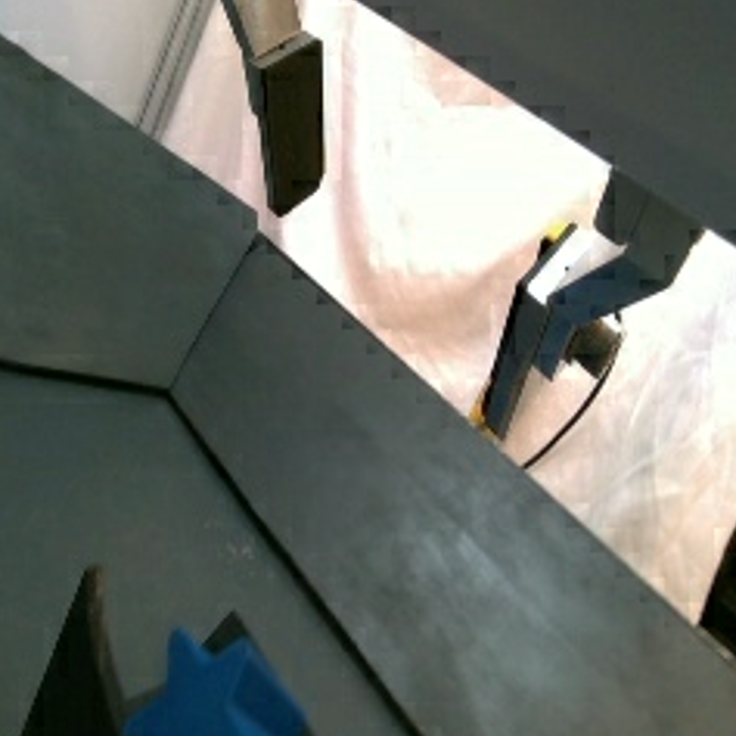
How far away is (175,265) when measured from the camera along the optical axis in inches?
20.50

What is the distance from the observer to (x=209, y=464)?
45.7cm

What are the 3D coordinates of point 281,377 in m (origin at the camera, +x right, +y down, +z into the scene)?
(-0.091, 0.007, 0.507)

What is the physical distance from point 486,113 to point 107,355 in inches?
20.72

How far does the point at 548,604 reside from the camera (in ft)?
1.267

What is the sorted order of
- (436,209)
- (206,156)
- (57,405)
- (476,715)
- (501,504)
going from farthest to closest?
1. (206,156)
2. (436,209)
3. (501,504)
4. (57,405)
5. (476,715)

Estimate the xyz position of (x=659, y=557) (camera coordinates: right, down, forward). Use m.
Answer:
(0.249, 0.122, 0.415)

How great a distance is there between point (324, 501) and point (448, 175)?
1.313 ft

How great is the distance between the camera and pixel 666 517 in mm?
416

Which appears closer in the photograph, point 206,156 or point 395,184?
point 395,184

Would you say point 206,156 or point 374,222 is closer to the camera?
point 374,222

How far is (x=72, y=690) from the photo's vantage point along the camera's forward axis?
171 mm

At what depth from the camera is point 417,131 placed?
2.290 feet

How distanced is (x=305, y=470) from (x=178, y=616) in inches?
6.64

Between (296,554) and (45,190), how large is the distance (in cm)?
31.6

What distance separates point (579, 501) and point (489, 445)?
0.342 feet

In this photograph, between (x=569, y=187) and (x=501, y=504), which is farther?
(x=569, y=187)

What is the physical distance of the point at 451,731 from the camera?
33.6 centimetres

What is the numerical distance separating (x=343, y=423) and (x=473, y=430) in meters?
0.128

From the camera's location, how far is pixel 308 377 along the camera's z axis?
19.99 inches

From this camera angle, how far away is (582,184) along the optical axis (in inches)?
23.61

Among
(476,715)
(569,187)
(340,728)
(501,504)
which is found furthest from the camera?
(569,187)

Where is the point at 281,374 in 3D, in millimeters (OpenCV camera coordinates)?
(-91, 5, 510)
